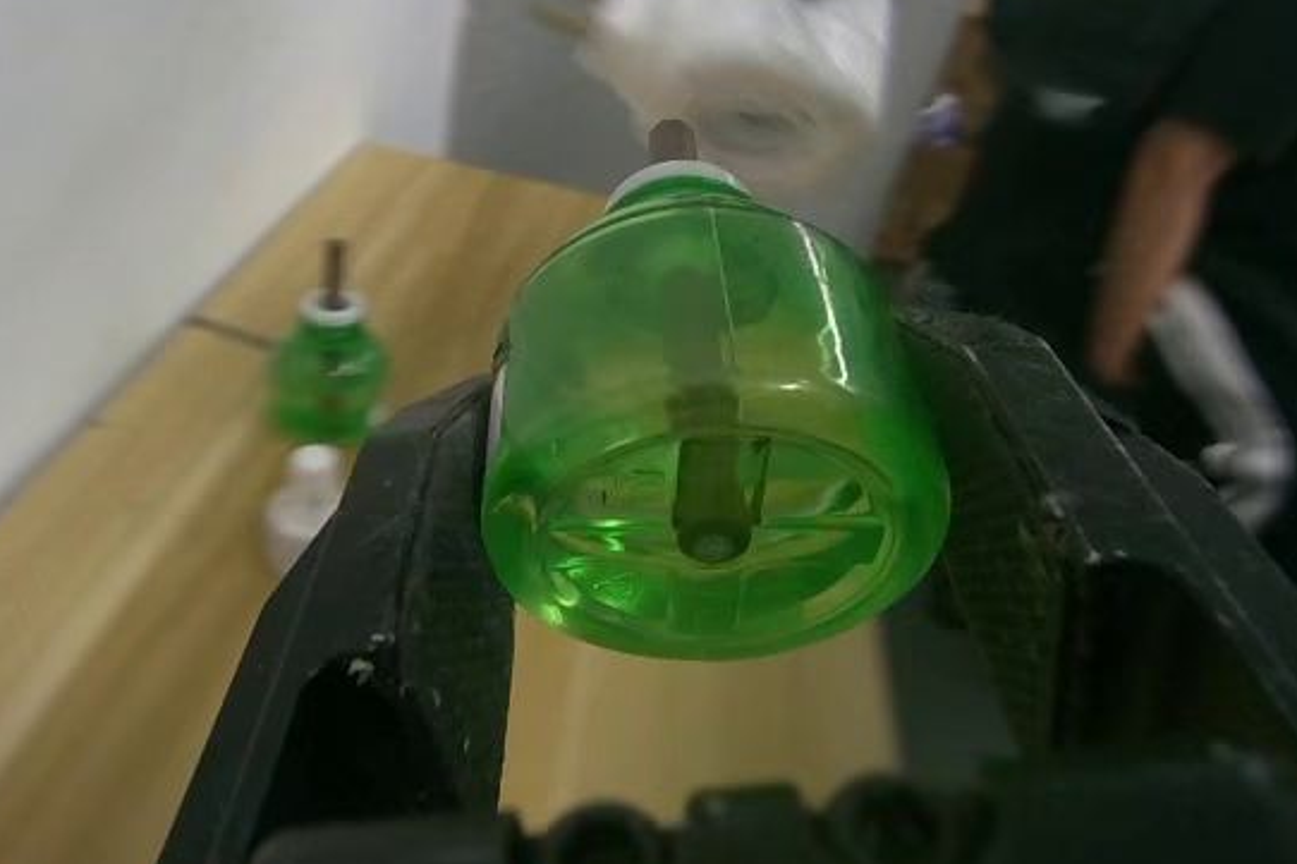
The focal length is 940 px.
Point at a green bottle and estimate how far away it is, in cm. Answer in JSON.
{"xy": [716, 484], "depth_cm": 7.9}
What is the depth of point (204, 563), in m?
0.317
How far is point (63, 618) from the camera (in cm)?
28.6
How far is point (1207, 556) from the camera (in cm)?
6.0
